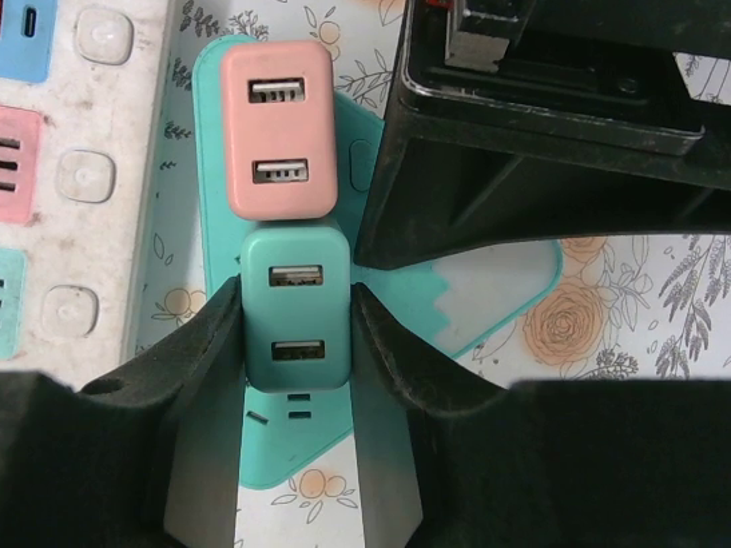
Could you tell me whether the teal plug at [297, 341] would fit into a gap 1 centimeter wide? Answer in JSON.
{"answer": false}

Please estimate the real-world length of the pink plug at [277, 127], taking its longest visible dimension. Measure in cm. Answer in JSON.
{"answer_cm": 3.9}

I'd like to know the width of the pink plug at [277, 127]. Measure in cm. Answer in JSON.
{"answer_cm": 2.5}

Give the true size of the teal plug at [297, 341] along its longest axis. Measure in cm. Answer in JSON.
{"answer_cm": 4.1}

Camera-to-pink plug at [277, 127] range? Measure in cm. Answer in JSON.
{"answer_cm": 11.6}

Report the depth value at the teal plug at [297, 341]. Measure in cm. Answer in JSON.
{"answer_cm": 12.3}

